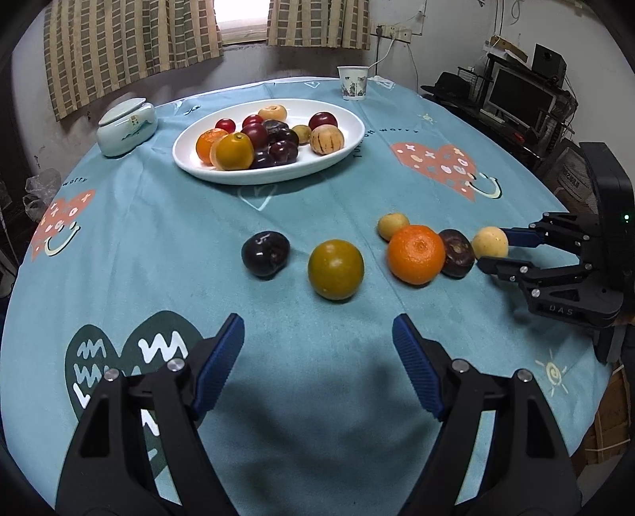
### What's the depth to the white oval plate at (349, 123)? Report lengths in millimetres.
309 mm

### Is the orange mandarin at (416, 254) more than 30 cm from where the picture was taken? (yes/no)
no

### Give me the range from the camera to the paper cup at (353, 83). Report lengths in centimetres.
44.1 cm

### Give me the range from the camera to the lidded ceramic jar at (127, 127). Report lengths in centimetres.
28.9 cm

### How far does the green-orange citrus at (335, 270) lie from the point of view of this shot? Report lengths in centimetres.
14.7 cm

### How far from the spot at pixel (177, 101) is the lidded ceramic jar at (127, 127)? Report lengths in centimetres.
29.4 cm

